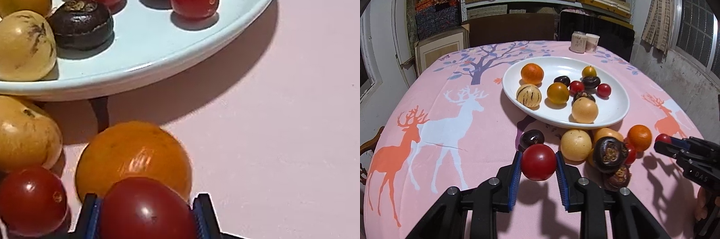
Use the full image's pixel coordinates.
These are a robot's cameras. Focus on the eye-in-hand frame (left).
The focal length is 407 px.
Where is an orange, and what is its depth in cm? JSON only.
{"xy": [135, 160], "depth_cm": 14.1}
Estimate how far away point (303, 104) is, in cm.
19.9
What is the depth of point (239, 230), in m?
0.156
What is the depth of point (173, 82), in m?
0.224
